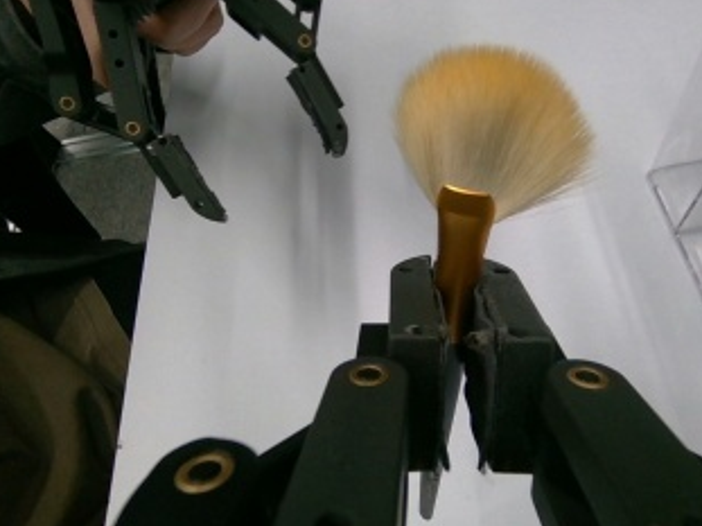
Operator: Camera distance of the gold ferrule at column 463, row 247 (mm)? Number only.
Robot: 87
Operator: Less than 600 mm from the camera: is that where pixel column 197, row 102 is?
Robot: Yes.
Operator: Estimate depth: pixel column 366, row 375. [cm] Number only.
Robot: 7.3
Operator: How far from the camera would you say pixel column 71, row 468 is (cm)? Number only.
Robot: 35.4
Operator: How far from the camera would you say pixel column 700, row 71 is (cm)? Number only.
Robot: 19.1
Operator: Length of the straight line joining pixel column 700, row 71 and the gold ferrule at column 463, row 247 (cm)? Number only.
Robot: 18.2
